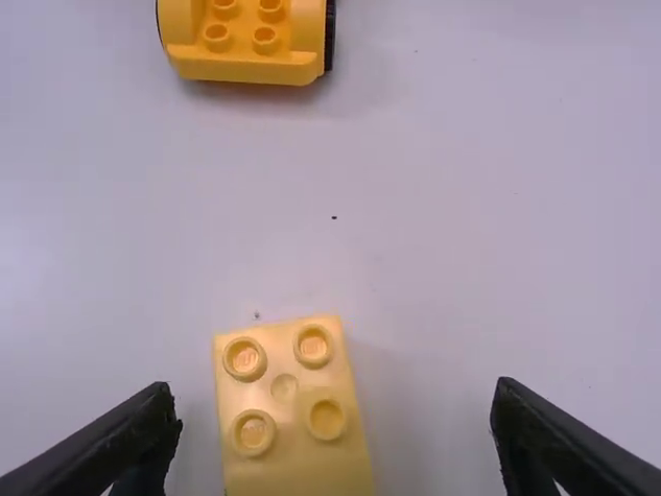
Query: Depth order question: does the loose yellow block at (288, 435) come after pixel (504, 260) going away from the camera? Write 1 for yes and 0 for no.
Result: 0
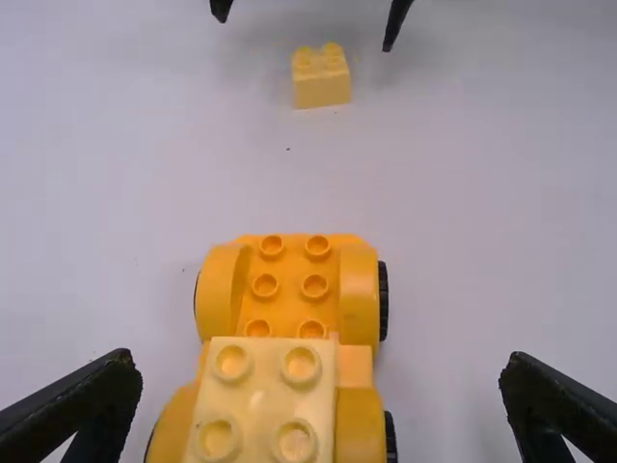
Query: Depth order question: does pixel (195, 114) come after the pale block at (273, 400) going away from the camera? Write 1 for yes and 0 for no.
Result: 1
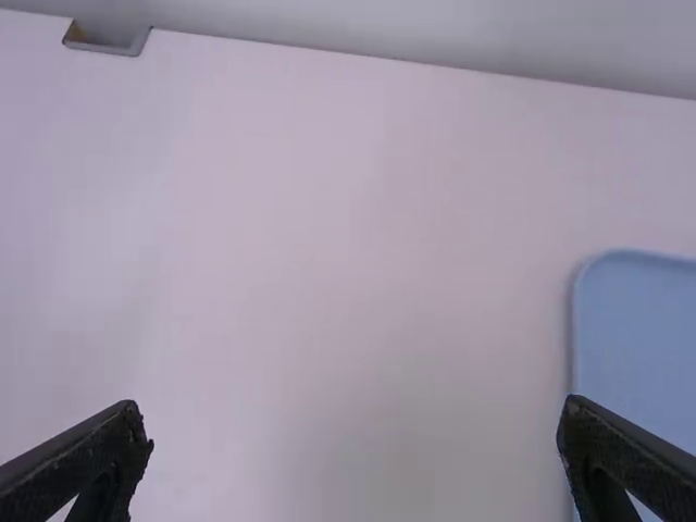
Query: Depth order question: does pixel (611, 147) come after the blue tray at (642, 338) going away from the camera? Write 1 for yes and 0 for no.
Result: 1
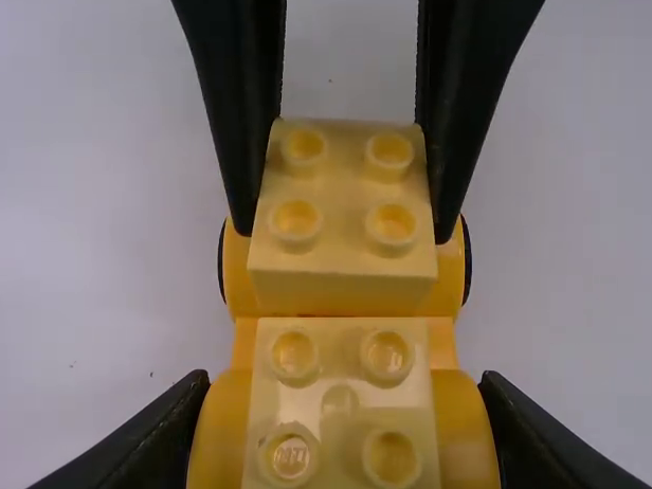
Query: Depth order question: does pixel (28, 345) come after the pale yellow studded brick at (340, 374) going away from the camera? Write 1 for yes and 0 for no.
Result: 1
